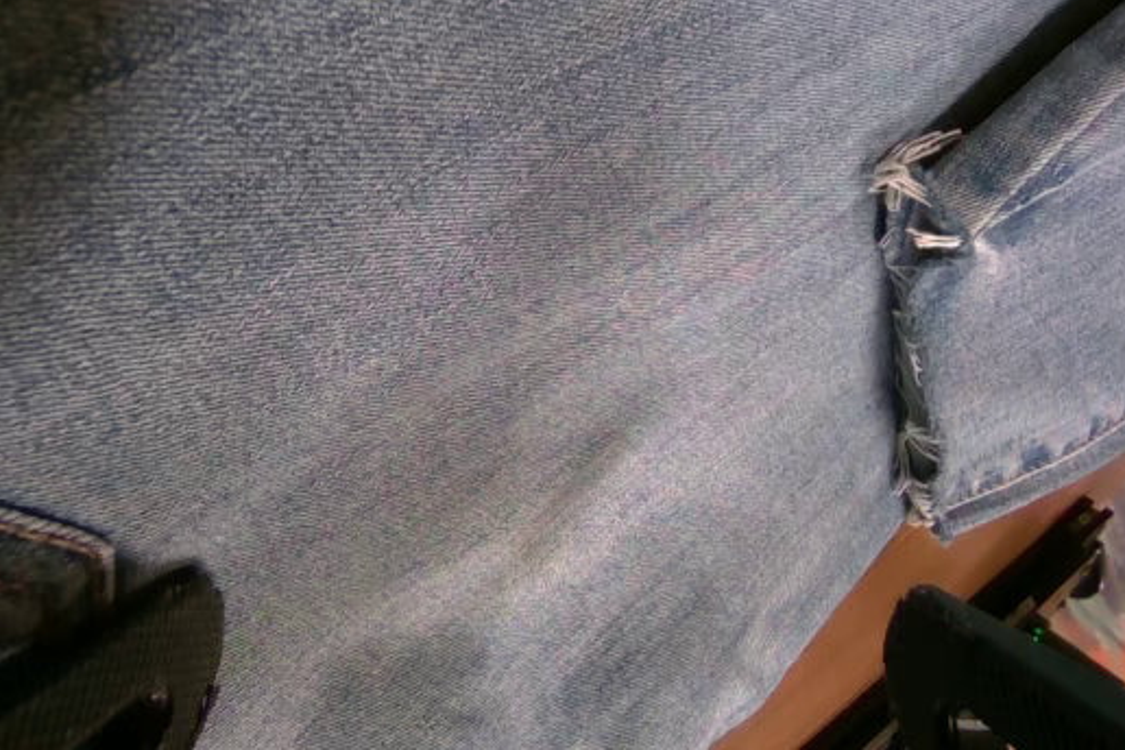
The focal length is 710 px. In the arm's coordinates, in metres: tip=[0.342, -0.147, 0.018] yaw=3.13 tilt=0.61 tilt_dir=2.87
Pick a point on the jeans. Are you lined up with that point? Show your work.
Jeans: at (378, 301)
Spot straight below the gripper: (449, 475)
Error right in the image ≈ -0.007 m
Error up in the image ≈ 0.035 m
Image right, in the arm's axes = (cos(yaw), sin(yaw)) = (cos(3.13), sin(3.13)) = (-1.000, 0.012)
Image up, in the arm's axes = (-sin(yaw), cos(yaw)) = (-0.012, -1.000)
Move = error right × image right + error up × image up = -0.007 × (-1.000, 0.012) + 0.035 × (-0.012, -1.000) = (0.007, -0.035) m
New position = tip + move = (0.342, -0.147) + (0.007, -0.035) = (0.349, -0.182) m
Distance to move = √(0.007² + (-0.035)²) = 0.036 m
Lined up (within 0.02 m)? 0.036 ≥ 0.02, so no
